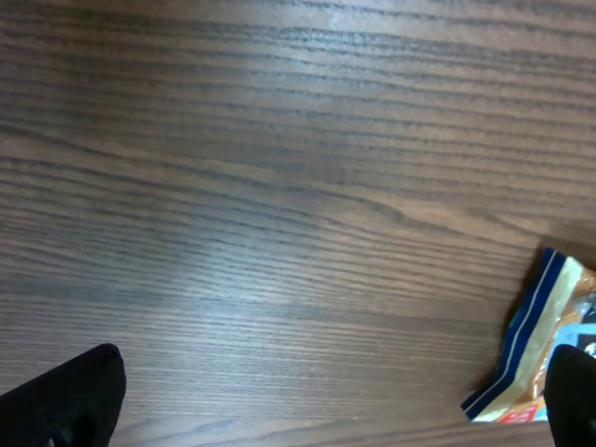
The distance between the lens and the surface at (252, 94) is 0.170 m.
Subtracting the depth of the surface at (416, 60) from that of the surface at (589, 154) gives 0.032 m.
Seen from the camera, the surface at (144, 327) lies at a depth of 0.214 m.
